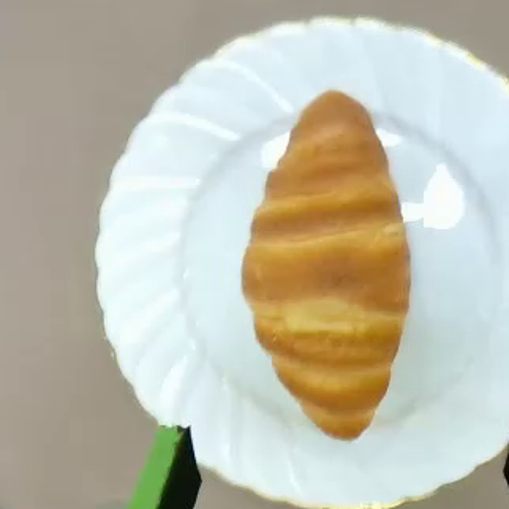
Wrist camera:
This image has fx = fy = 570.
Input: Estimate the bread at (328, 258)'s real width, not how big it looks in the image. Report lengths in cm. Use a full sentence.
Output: The real width of the bread at (328, 258) is roughly 6.4cm.
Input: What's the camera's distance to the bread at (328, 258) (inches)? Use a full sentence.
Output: From the viewpoint of this photo, the bread at (328, 258) is 8.4in away.
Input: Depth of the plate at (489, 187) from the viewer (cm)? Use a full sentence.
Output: The distance from the camera to the plate at (489, 187) is 23.8cm.
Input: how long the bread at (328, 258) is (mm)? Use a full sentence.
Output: The longest side of the bread at (328, 258) is approximately 126mm.
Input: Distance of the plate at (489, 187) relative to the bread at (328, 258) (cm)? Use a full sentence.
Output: The bread at (328, 258) and the plate at (489, 187) sit about 8.1cm from each other.
